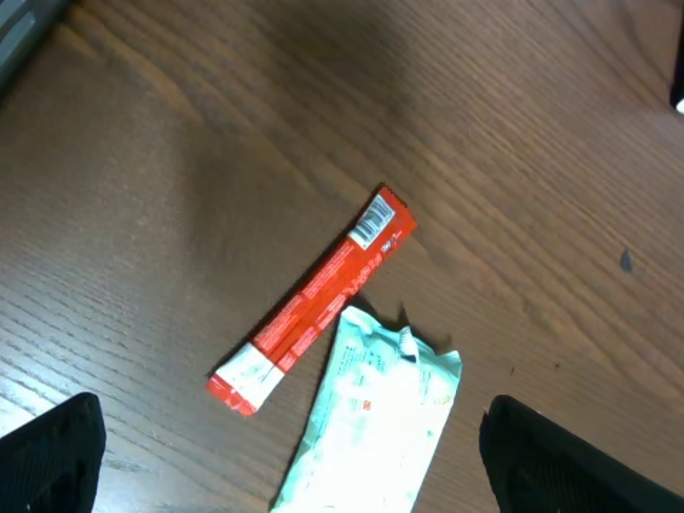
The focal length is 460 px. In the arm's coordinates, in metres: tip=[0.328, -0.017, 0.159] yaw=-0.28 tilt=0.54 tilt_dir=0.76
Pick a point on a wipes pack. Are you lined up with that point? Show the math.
Wipes pack: pixel (389, 385)
Spot straight below the gripper: (199, 319)
Error right in the picture ≈ 0.101 m
Error up in the picture ≈ -0.036 m
Picture right, in the arm's axes = (cos(yaw), sin(yaw)) = (cos(-0.28), sin(-0.28)) = (0.961, -0.276)
Picture up, in the arm's axes = (-sin(yaw), cos(yaw)) = (0.276, 0.961)
Move = error right · picture right + error up · picture up = 0.101 · (0.961, -0.276) + (-0.036) · (0.276, 0.961) = (0.087, -0.062) m
New position = tip + move = (0.328, -0.017) + (0.087, -0.062) = (0.415, -0.079) m
Distance to move = √(0.087² + (-0.062)²) = 0.107 m
Lined up (within 0.02 m)? 0.107 ≥ 0.02, so no
